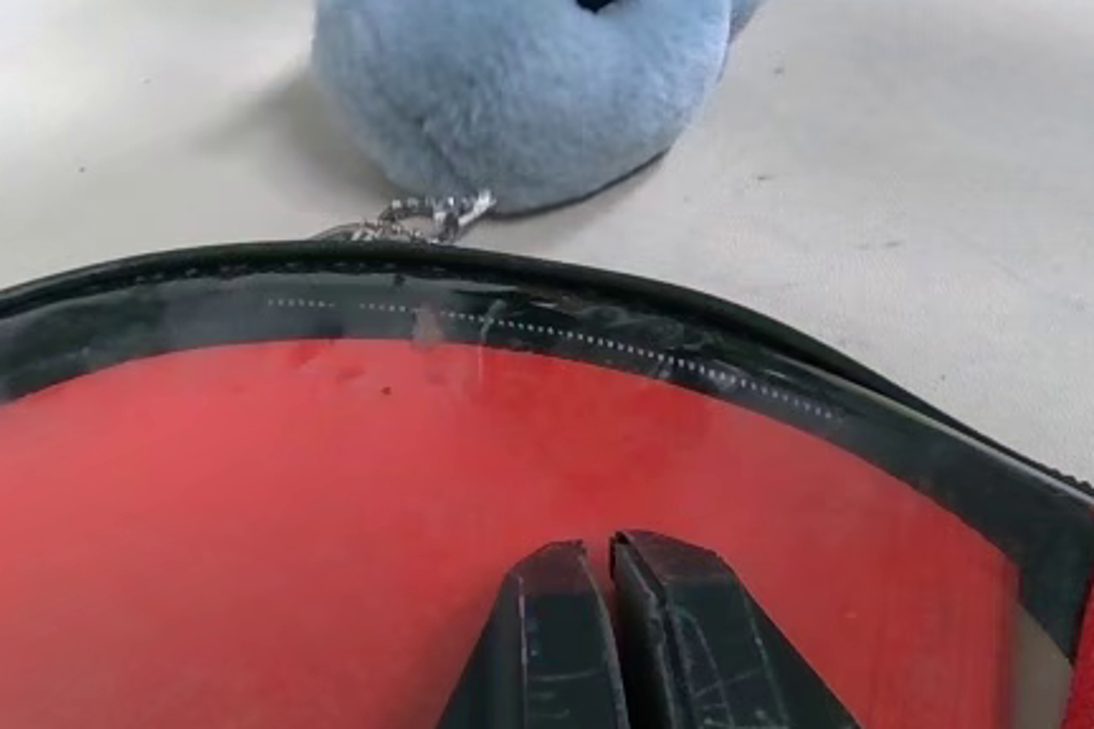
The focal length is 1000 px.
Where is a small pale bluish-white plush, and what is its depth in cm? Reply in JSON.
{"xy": [464, 64], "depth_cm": 16.9}
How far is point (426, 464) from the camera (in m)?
0.118
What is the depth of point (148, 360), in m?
0.128
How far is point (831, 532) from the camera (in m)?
0.110
